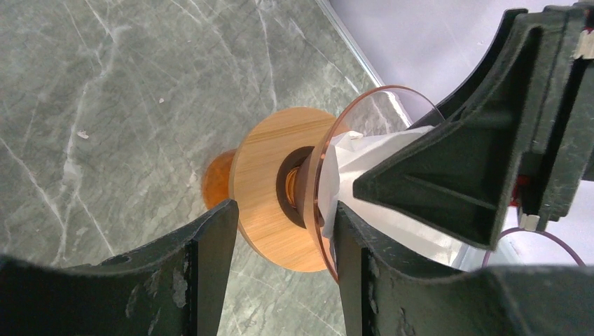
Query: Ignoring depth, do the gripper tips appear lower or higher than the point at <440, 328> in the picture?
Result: higher
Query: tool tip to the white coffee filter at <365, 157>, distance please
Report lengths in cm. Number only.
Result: 5
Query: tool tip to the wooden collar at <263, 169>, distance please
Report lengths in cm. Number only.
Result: 6
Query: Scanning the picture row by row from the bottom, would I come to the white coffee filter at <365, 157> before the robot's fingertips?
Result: no
